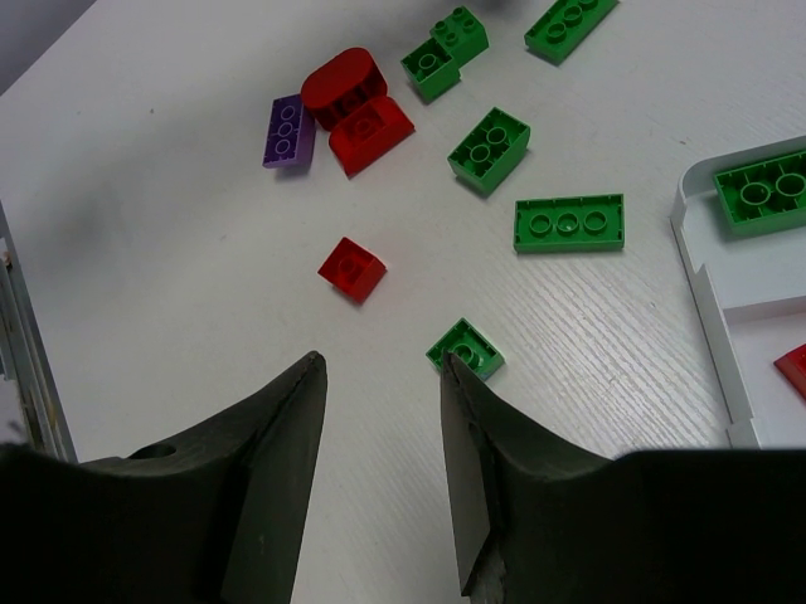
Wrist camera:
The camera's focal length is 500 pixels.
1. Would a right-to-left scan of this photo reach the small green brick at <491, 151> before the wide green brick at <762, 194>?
no
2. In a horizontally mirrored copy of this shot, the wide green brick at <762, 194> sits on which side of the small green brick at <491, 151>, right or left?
left
